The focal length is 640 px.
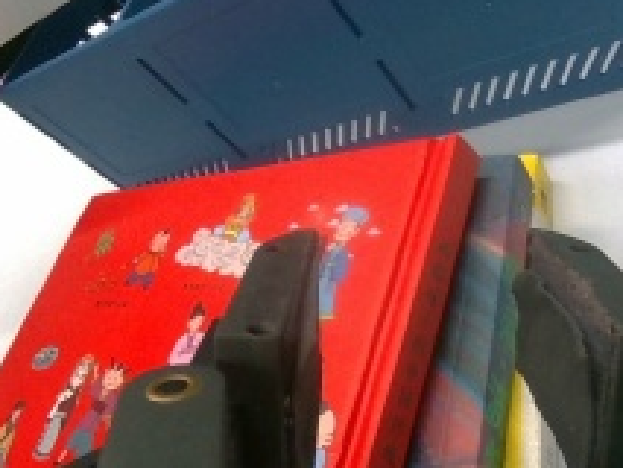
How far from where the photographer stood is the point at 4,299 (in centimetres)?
38.1

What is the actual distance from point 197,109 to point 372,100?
0.235 ft

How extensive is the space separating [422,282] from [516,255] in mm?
30

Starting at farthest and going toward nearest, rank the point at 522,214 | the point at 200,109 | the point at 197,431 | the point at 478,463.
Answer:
1. the point at 200,109
2. the point at 522,214
3. the point at 478,463
4. the point at 197,431

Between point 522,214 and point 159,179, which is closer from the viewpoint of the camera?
point 522,214

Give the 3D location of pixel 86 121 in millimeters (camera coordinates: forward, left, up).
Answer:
(279, 95, 48)

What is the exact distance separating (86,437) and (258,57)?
0.132 m

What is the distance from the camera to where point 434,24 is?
7.47 inches

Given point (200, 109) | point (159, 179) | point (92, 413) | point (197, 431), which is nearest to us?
point (197, 431)

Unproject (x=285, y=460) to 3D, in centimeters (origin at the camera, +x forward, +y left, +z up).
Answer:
(7.5, 0.3, -2.7)

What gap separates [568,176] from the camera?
0.187 meters

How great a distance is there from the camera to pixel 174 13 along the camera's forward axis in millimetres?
213

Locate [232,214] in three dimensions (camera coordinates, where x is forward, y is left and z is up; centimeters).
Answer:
(19.6, 2.3, 0.6)

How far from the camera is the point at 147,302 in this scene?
20.0 centimetres

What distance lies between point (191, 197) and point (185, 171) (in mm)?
80

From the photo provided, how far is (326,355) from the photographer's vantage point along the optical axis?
0.473ft

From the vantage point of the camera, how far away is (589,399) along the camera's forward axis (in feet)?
0.238

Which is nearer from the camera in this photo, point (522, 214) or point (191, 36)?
point (522, 214)

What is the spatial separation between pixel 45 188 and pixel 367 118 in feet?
0.931

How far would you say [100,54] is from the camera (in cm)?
23.9

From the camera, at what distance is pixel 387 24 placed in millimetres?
194

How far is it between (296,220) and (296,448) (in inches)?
4.06

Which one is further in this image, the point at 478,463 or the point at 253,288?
the point at 478,463
